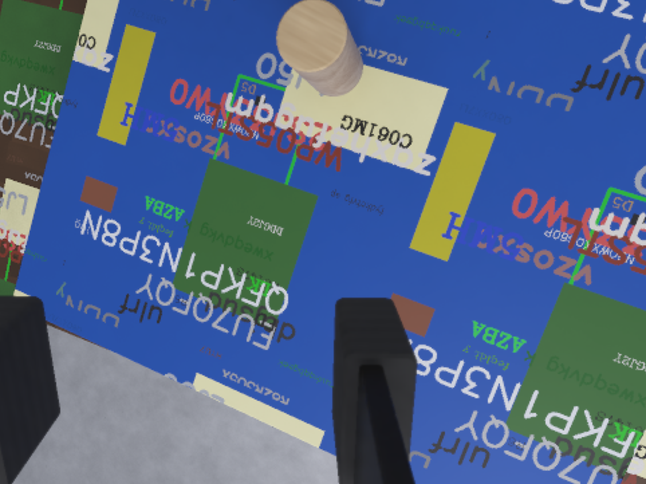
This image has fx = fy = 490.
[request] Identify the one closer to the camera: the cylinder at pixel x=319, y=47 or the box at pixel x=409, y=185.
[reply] cylinder
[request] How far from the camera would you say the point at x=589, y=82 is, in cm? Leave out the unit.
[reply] 16.6
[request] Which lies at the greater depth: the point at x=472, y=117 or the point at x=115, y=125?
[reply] point at x=115, y=125
